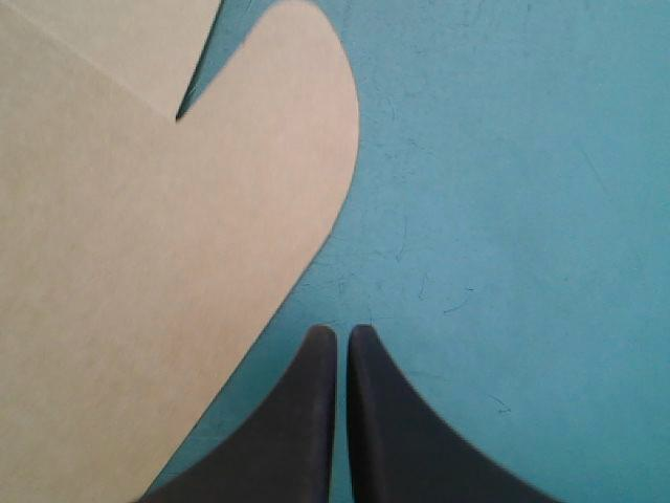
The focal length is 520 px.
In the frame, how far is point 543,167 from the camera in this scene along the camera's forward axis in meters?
0.302

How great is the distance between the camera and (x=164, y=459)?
25.1 cm

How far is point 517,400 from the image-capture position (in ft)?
0.903

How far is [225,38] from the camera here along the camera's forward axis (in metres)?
0.297

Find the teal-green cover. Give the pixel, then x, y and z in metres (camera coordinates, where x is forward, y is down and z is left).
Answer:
(503, 157), at (0.301, -0.040, -0.098)

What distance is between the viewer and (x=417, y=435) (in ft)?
0.247

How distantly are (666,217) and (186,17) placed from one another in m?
0.300

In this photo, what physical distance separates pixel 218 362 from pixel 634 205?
0.821 feet

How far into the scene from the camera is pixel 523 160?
11.88 inches

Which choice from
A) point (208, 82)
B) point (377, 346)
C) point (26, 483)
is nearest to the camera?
point (377, 346)

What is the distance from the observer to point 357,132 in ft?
0.966

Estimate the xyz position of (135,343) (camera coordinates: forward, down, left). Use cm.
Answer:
(26.0, 5.8, 9.9)

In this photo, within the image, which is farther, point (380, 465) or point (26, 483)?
point (26, 483)

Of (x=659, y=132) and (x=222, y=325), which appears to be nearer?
(x=222, y=325)

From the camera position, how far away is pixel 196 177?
0.279 m

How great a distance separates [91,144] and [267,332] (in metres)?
0.136

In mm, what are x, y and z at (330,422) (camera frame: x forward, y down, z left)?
(92, 35, 1)

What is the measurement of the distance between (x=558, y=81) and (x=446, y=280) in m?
0.141
